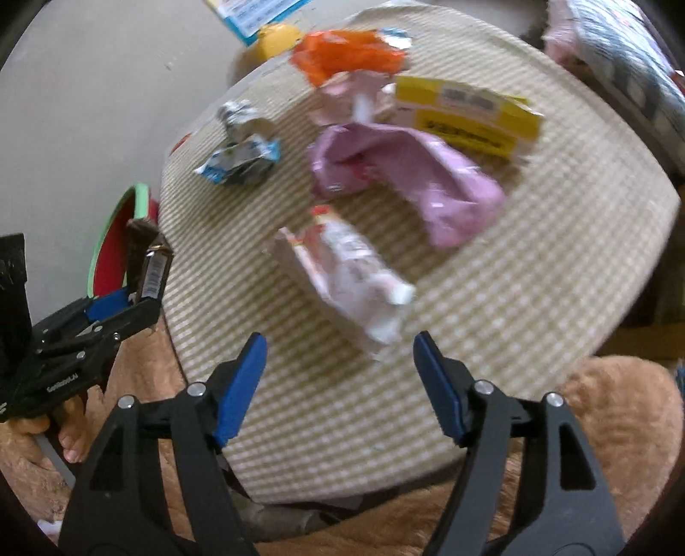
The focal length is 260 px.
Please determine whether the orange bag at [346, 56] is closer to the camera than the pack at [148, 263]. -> no
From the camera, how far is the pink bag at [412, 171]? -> Depth: 15.1 cm.
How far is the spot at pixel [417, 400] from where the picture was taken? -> Approximately 14.9 cm.
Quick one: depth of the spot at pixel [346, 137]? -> Maybe 16.8 cm.
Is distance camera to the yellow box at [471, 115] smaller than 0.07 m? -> no
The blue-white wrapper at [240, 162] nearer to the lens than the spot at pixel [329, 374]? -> no
